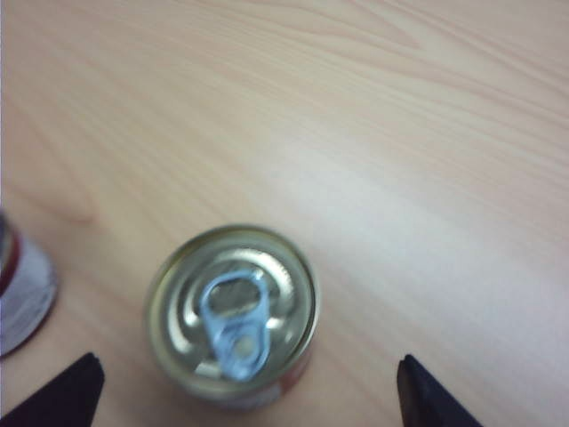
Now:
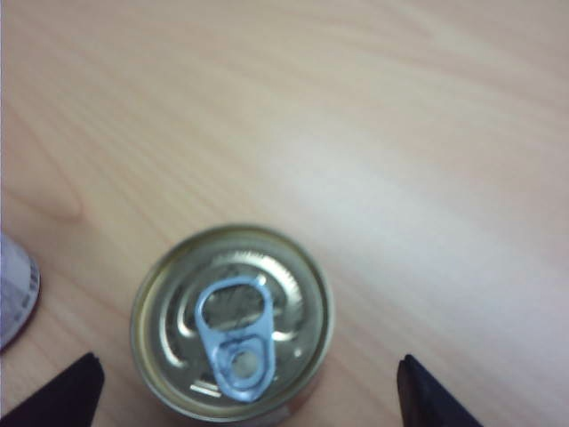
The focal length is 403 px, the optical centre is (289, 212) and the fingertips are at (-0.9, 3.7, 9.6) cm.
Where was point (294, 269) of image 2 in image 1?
[287, 264]
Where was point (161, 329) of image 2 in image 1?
[171, 318]
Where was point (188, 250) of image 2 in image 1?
[194, 249]
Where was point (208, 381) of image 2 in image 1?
[211, 362]
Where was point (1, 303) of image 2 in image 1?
[23, 301]
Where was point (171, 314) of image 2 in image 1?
[179, 305]
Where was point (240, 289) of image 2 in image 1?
[240, 282]
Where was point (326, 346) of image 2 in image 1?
[312, 331]
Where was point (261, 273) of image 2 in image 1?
[258, 268]
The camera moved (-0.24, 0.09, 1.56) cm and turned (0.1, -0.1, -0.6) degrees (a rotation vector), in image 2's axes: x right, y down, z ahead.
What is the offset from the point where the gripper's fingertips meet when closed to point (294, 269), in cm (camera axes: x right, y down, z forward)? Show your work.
Match in image 1: (287, 264)
Lens distortion: small
Without the rotation = (287, 264) rotated by (-0.1, 0.1, 0.6) degrees = (287, 265)
Shift in x = 287 - 294 = -7 px, too small to triangulate
Depth ≈ 12.2 cm
Right of the camera = (x - centre x) · depth / focal length = (294 - 289) · 12.2 / 403 = 0.2 cm
Down from the camera = (y - centre y) · depth / focal length = (269 - 212) · 12.2 / 403 = 1.7 cm
From the fingertips = (right, down, depth) - fingertips = (0.2, 1.7, 12.2) - (-0.9, 3.7, 9.6) = (1.1, -2.0, 2.6) cm
Between the fingers? no
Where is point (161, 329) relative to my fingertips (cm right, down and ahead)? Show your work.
Match in image 1: (171, 318)
Lens distortion: small
Without the rotation = (171, 318) rotated by (-0.1, 0.1, 0.6) degrees = (171, 317)
Shift in y = 317 - 329 = -12 px
Pixels from centre = 317 - 212 = 105 px
Depth = (focal length · move down - pixels from centre · move ahead) / shift = (403 · 0.09 - 105 · 1.56) / (-12) = (36.27 - 163.8) / (-12) = -127.53 / (-12) = 10.6 cm
Right of the camera = (x - centre x) · depth / focal length = (161 - 289) · 10.6 / 403 = -3.4 cm
Down from the camera = (y - centre y) · depth / focal length = (329 - 212) · 10.6 / 403 = 3.1 cm
From the fingertips = (right, down, depth) - fingertips = (-3.4, 3.1, 10.6) - (-0.9, 3.7, 9.6) = (-2.5, -0.6, 1.0) cm
Between the fingers? maybe
